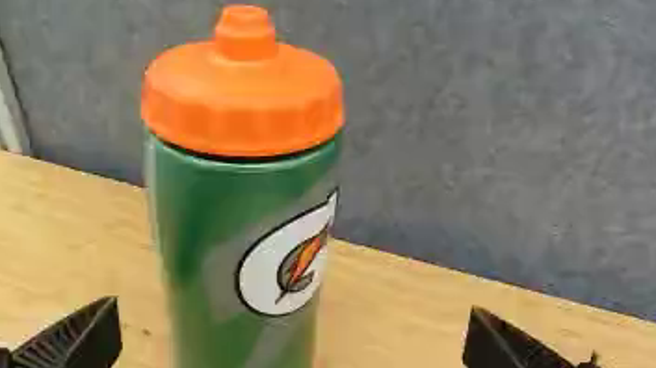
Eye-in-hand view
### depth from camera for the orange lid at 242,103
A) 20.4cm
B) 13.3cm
B)

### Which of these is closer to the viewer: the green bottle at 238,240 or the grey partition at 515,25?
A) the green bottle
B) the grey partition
A)

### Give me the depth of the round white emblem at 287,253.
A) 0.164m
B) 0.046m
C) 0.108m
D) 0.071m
A)

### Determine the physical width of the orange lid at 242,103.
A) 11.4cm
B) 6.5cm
B)

